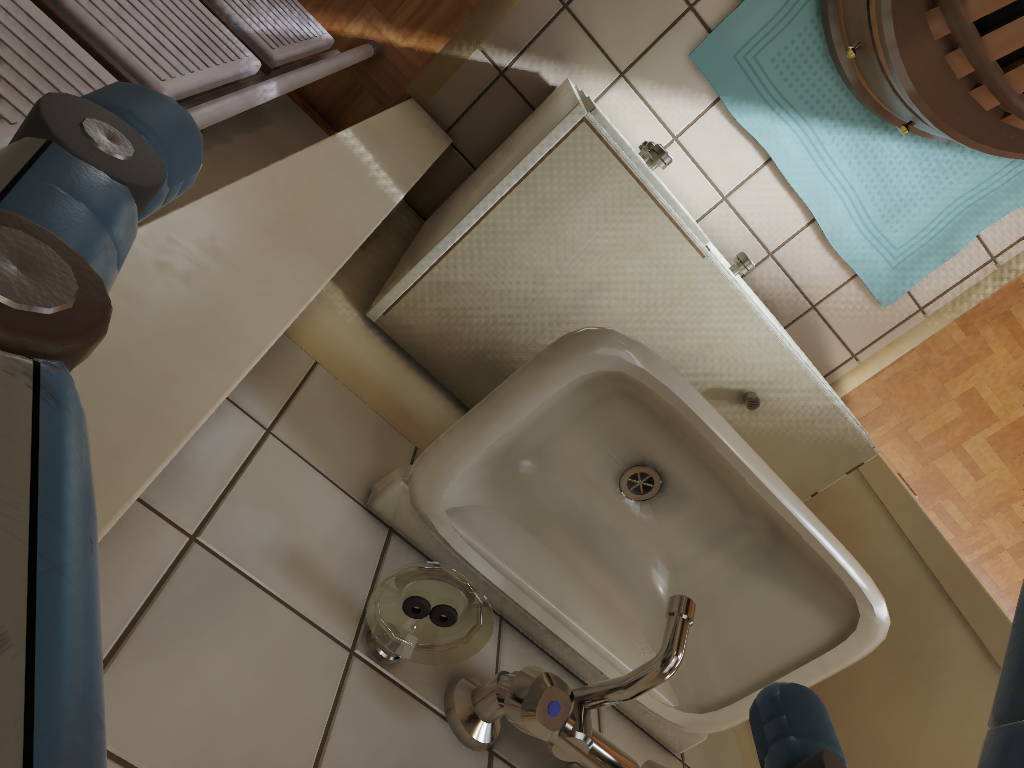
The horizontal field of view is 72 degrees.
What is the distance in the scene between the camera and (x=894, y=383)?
1.59 metres

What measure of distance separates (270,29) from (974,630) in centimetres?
128.3

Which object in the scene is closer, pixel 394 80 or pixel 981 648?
pixel 981 648

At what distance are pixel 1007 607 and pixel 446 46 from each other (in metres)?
1.98

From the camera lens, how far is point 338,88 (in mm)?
1361

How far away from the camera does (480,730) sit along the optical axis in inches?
23.59

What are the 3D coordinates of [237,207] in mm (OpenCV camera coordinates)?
(-221, -142, 563)

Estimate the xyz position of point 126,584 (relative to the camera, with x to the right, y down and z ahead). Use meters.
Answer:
(-0.253, 0.132, 0.459)

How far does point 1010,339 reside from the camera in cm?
152.8

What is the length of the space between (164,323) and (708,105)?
1210mm

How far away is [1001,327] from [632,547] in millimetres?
1162

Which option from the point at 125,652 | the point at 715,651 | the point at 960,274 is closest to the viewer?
the point at 125,652

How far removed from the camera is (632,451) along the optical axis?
2.689 feet

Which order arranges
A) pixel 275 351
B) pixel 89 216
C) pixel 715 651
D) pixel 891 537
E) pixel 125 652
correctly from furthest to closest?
pixel 891 537 > pixel 715 651 > pixel 275 351 > pixel 125 652 > pixel 89 216

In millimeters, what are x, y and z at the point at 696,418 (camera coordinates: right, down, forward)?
(165, 31, 627)

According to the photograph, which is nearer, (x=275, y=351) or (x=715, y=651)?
(x=275, y=351)

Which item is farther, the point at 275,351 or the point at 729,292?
the point at 729,292

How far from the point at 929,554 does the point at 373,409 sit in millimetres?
867

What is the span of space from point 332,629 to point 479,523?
0.673 ft

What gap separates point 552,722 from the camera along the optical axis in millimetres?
544

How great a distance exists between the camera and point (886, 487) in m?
1.22

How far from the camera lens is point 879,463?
1.26 m

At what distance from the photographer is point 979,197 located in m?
1.39
